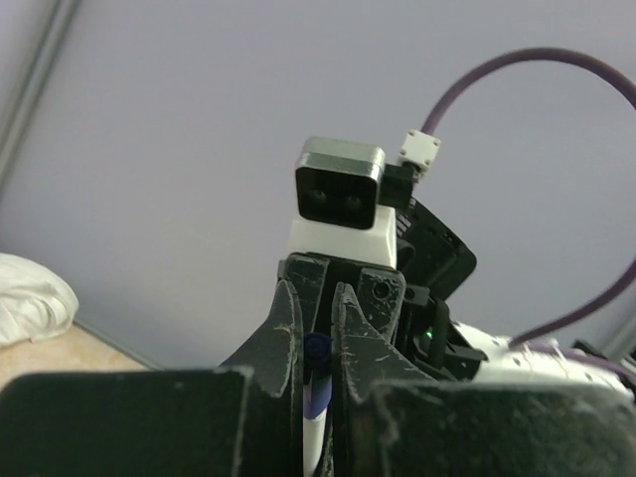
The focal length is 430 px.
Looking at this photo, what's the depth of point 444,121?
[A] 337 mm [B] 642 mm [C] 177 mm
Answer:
B
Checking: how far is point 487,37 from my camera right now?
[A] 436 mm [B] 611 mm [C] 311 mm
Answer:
B
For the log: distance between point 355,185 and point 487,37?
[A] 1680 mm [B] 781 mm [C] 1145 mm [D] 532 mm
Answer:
D
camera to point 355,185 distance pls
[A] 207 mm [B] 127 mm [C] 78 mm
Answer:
A
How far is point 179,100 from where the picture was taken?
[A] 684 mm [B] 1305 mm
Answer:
A
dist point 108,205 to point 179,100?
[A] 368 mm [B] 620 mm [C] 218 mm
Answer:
C
